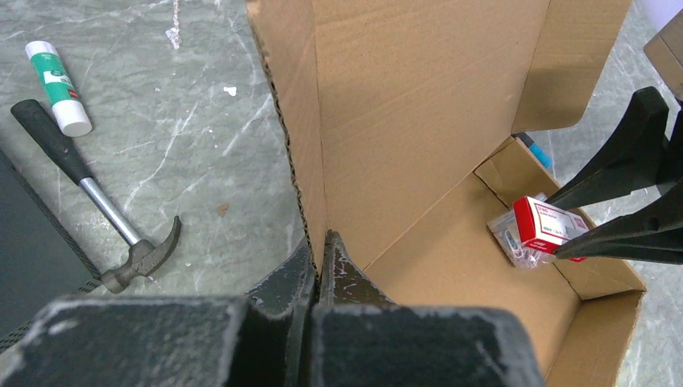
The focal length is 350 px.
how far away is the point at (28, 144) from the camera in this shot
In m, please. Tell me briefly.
The range from the camera to the point at (28, 144) is 0.262 m.
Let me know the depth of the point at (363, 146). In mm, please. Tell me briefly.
The range from the camera to the point at (363, 146) is 154 mm.
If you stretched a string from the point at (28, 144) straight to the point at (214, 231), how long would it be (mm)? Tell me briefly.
The Euclidean distance from the point at (28, 144) to the point at (214, 231) measures 153 mm.
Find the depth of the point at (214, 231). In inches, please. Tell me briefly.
The distance from the camera to the point at (214, 231) is 11.0 in.
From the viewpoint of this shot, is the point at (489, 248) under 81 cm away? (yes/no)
Yes.
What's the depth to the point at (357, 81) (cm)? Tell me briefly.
The camera sees the point at (357, 81) at a depth of 13.1 cm.
